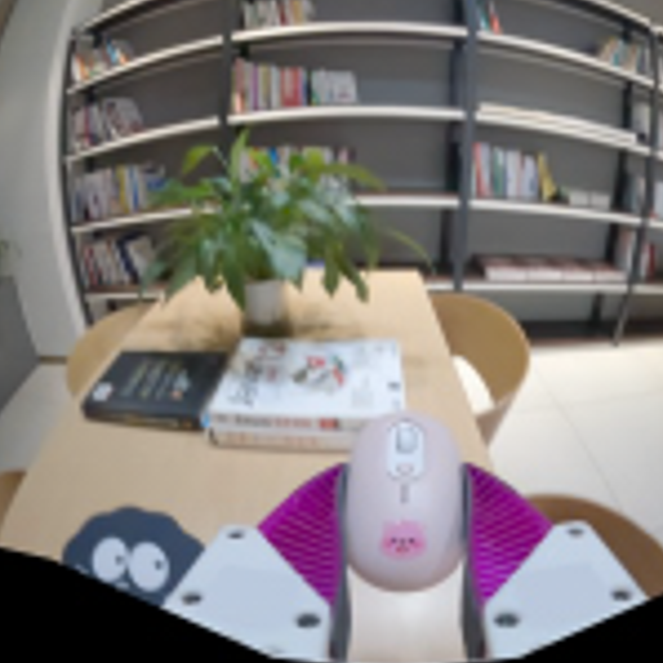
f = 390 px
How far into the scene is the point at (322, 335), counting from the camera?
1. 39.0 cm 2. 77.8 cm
2. 77.8 cm
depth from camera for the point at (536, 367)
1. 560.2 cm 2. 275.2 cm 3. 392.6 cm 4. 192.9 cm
4. 192.9 cm
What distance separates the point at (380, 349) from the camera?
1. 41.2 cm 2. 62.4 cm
2. 62.4 cm
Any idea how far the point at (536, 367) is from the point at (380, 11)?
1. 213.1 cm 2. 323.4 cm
1. 213.1 cm
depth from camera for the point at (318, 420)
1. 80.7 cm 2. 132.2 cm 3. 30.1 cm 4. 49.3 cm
4. 49.3 cm
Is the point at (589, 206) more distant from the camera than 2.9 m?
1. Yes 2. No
2. No
